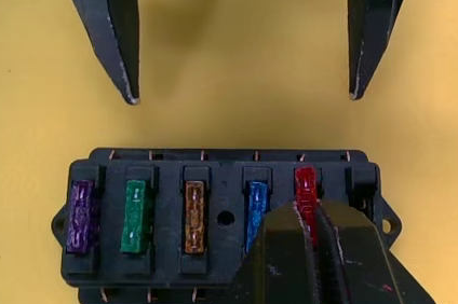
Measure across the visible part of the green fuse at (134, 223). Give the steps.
True span ≈ 1.9 cm
Edges: (133, 252), (137, 180)
Span in pixels = sqrt((137 - 133)^2 + (252 - 180)^2) = 72 px
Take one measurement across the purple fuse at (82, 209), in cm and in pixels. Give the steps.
True span ≈ 1.9 cm
Edges: (80, 252), (85, 180)
Span in pixels = sqrt((85 - 80)^2 + (252 - 180)^2) = 72 px
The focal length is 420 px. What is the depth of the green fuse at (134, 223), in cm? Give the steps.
Depth = focal length * true span / span in pixels = 420 * 1.9 / 72 = 11.1 cm
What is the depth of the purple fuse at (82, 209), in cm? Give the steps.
Depth = focal length * true span / span in pixels = 420 * 1.9 / 72 = 11.1 cm
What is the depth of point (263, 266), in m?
0.07
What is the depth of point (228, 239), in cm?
11.6
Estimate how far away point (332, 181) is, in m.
0.12
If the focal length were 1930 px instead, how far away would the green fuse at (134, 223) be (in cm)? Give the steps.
Depth = focal length * true span / span in pixels = 1930 * 1.9 / 72 = 50.9 cm
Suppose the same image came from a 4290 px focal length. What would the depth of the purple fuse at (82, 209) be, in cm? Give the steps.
Depth = focal length * true span / span in pixels = 4290 * 1.9 / 72 = 113.2 cm
